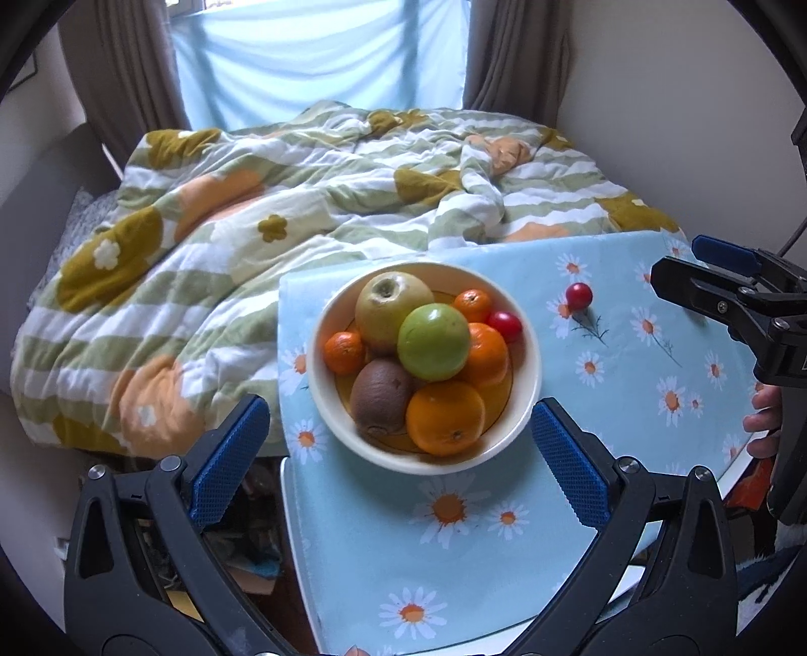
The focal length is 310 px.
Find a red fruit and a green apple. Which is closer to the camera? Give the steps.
Red fruit: at (508, 324), depth ≈ 26.3 cm
Green apple: at (435, 335), depth ≈ 19.6 cm
Depths: 19.6 < 26.3
Closer to the camera: green apple
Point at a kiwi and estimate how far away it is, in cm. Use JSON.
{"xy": [382, 390], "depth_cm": 22.4}
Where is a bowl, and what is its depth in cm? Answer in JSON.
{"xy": [396, 454], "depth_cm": 22.2}
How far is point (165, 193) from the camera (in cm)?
64.2
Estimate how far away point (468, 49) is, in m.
0.99
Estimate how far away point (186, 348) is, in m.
0.49
